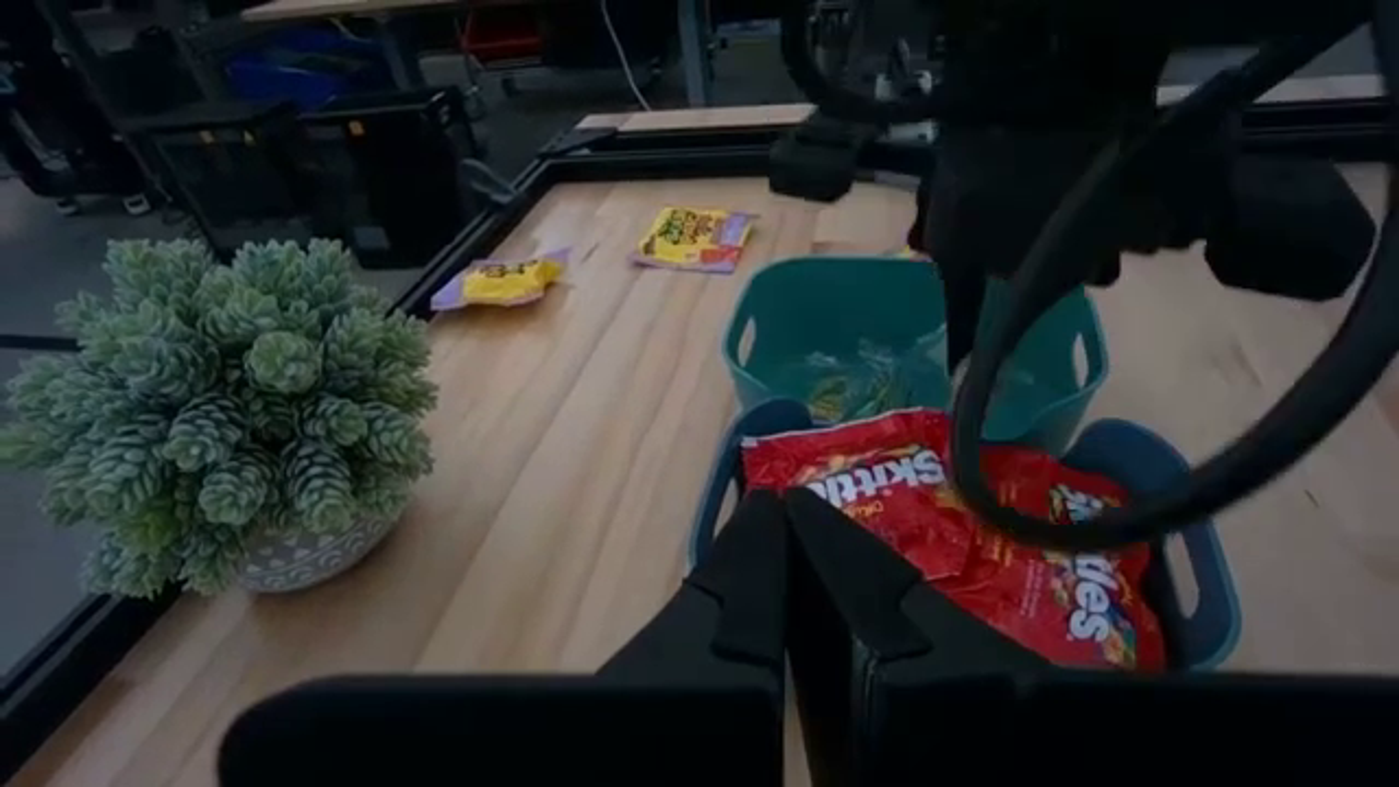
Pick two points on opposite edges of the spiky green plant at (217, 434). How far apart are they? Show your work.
Real size ≈ 11.9 cm
Endpoints: (217, 265), (217, 589)
Size in pixels = 589 - 265 = 324 px
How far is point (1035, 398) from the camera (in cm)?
33.5
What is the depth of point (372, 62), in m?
2.969
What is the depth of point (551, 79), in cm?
357.8
